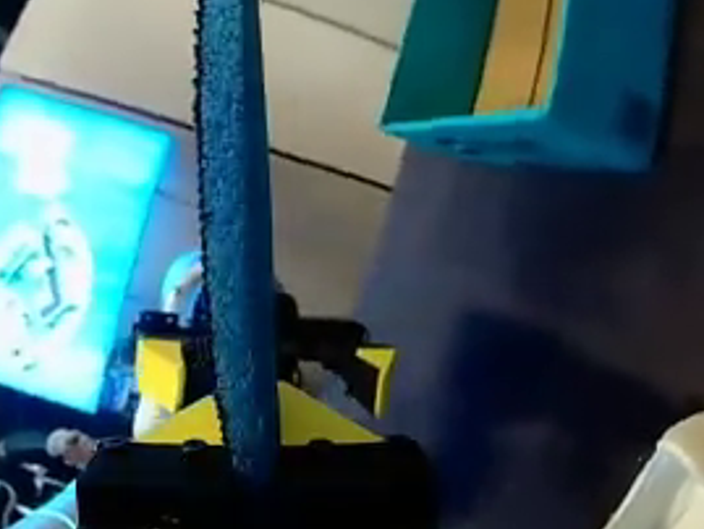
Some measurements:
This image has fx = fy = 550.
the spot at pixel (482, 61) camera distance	76.4cm
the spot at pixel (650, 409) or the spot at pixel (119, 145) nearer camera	the spot at pixel (650, 409)
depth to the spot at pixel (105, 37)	175.9cm
